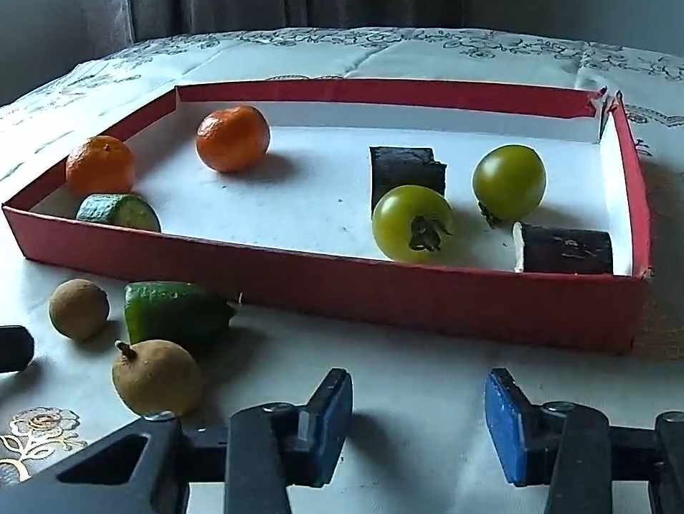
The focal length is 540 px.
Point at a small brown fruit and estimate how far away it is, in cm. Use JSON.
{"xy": [79, 305], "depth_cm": 18.8}
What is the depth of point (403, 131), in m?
0.346
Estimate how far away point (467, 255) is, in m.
0.237
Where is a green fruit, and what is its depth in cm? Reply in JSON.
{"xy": [509, 181], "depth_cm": 24.2}
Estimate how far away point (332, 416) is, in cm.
10.7
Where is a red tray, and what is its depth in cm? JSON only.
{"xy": [568, 311], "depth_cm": 17.6}
